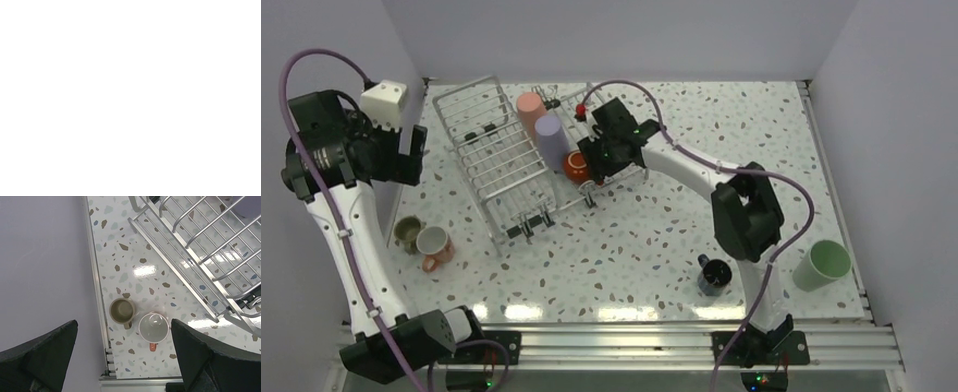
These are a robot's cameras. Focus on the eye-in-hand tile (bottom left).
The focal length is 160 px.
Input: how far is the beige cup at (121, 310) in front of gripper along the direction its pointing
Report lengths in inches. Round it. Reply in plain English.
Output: Roughly 7 in.
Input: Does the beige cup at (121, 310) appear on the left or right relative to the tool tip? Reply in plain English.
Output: I'm going with left.
